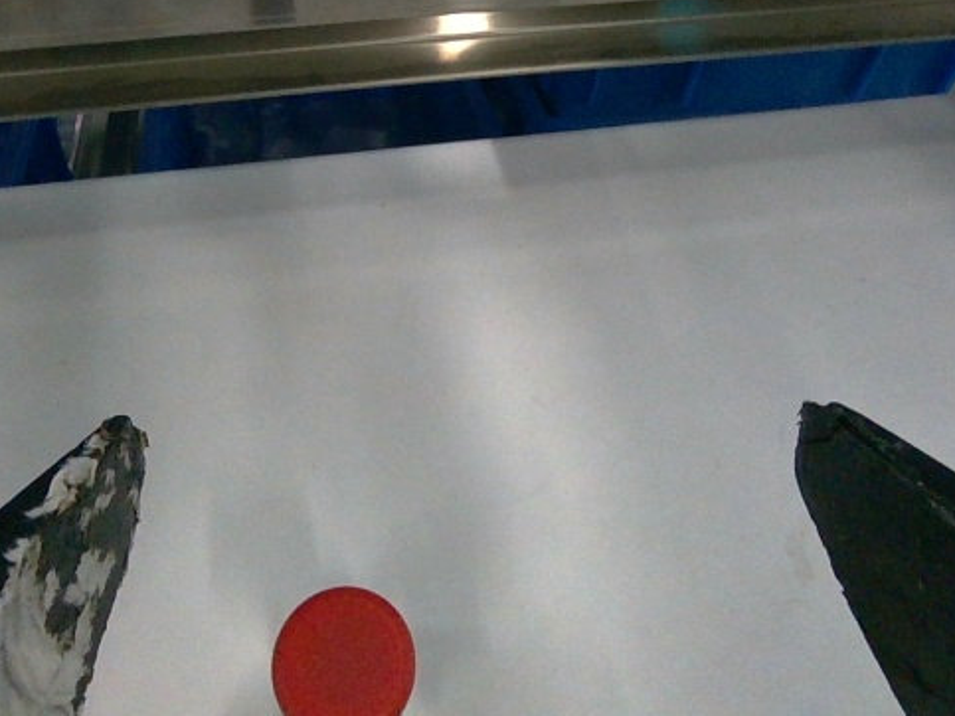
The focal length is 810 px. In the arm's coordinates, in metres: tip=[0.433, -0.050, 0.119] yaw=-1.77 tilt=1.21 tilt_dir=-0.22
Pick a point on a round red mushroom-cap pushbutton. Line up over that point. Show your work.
Round red mushroom-cap pushbutton: at (345, 645)
Where the gripper would land: (425, 674)
Error right in the image ≈ -0.021 m
Error up in the image ≈ 0.007 m
Image right, in the arm's axes = (cos(yaw), sin(yaw)) = (cos(-1.77), sin(-1.77)) = (-0.198, -0.980)
Image up, in the arm's axes = (-sin(yaw), cos(yaw)) = (0.980, -0.198)
Move = error right × image right + error up × image up = -0.021 × (-0.198, -0.980) + 0.007 × (0.980, -0.198) = (0.011, 0.019) m
Goal = tip + move = (0.433, -0.050) + (0.011, 0.019) = (0.444, -0.031) m
Length of the move = √(0.011² + 0.019²) = 0.022 m
Lined up before the move (within 0.02 m)? 0.022 ≥ 0.02, so no
